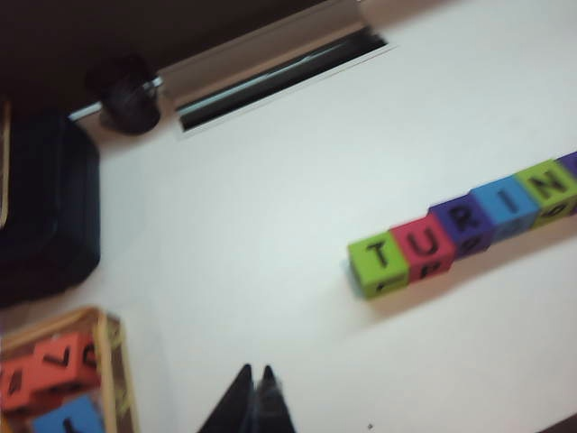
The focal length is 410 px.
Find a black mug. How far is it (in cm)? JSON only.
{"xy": [131, 95], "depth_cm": 63.9}
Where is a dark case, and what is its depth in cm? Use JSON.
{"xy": [41, 212], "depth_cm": 49.8}
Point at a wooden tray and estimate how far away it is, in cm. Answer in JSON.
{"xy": [68, 383], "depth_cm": 42.2}
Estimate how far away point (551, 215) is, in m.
0.451
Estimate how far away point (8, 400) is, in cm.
41.5
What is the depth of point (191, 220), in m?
0.567
